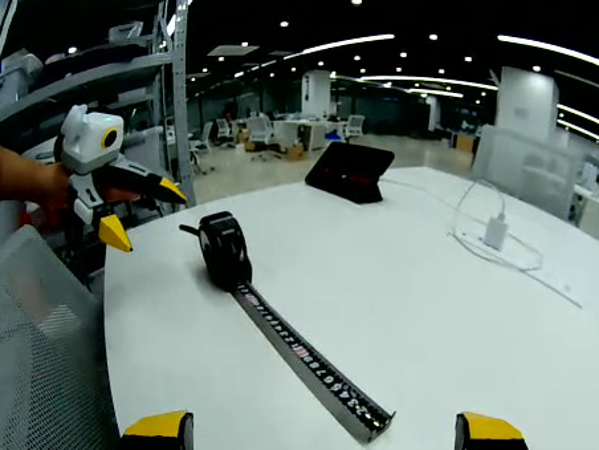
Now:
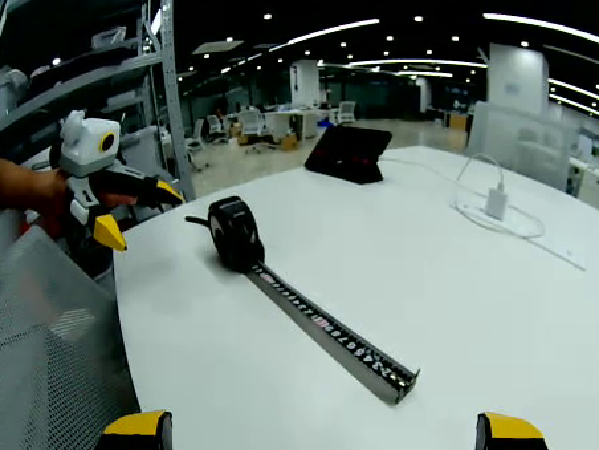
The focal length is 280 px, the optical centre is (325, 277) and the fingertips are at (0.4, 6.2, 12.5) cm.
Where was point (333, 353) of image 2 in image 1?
[310, 386]
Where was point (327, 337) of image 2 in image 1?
[306, 369]
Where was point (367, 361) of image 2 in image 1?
[343, 397]
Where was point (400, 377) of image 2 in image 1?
[375, 417]
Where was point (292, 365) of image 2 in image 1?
[267, 394]
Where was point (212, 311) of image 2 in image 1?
[196, 328]
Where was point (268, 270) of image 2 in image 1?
[254, 290]
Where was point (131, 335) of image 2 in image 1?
[114, 346]
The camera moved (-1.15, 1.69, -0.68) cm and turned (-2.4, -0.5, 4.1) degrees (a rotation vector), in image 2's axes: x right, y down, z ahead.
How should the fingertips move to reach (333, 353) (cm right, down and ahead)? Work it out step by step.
In image 1: (310, 386)
Lens distortion: too large to triangulate
Estimated depth ≈ 23.5 cm
Right of the camera ≈ 0.7 cm
Down from the camera ≈ 6.6 cm
Offset = (right, down, depth) − fingertips = (0.7, 6.6, 23.5) − (0.4, 6.2, 12.5) = (0.3, 0.4, 11.0) cm
If I closed now, would that point be between the fingertips? no
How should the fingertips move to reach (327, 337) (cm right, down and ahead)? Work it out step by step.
In image 1: (306, 369)
Lens distortion: too large to triangulate
Estimated depth ≈ 24.1 cm
Right of the camera = (x − centre x) × depth / focal length = (327 − 325) × 24.1 / 280 = 0.2 cm
Down from the camera = (y − centre y) × depth / focal length = (337 − 277) × 24.1 / 280 = 5.2 cm
Offset = (right, down, depth) − fingertips = (0.2, 5.2, 24.1) − (0.4, 6.2, 12.5) = (-0.2, -1.0, 11.6) cm
If I closed now, would that point be between the fingertips? no
